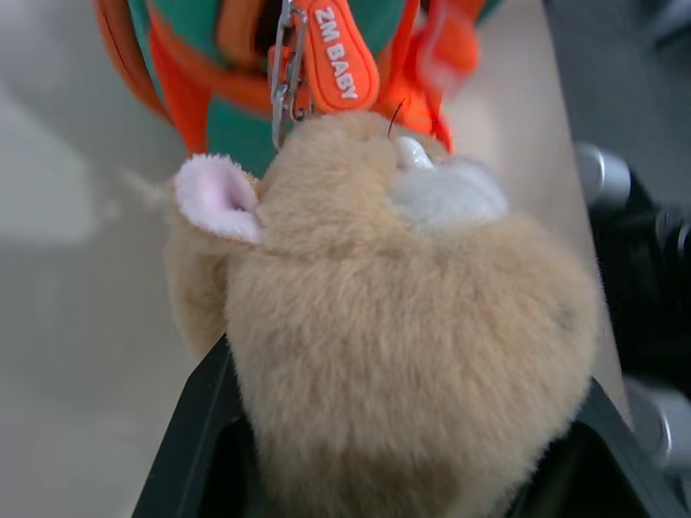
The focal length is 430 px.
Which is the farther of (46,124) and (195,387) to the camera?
(46,124)

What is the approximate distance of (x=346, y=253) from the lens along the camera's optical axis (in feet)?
0.203

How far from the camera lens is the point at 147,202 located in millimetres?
198

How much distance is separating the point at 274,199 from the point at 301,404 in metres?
0.033

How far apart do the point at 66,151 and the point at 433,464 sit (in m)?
0.216

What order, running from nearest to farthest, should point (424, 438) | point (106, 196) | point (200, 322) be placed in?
point (424, 438) → point (200, 322) → point (106, 196)

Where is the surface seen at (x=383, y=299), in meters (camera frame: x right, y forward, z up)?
(0.005, 0.058, -0.005)

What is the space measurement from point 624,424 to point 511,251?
0.029 m

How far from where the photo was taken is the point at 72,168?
7.76 inches

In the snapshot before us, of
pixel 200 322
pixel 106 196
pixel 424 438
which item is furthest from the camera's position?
pixel 106 196

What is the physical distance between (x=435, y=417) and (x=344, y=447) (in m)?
0.012

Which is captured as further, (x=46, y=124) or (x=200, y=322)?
(x=46, y=124)

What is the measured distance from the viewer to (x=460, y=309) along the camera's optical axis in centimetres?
5.8

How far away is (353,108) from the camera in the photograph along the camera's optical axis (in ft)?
0.333

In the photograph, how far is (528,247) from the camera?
6.3cm

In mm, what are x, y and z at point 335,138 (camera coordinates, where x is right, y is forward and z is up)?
(-2, 79, 23)

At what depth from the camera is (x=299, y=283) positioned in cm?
6.0

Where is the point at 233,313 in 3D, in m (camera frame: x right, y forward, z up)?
(-0.016, 0.063, -0.008)

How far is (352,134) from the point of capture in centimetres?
8.2

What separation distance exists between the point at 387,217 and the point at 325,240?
1.0 centimetres

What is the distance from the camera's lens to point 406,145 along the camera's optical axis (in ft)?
0.255

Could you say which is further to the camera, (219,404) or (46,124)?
(46,124)
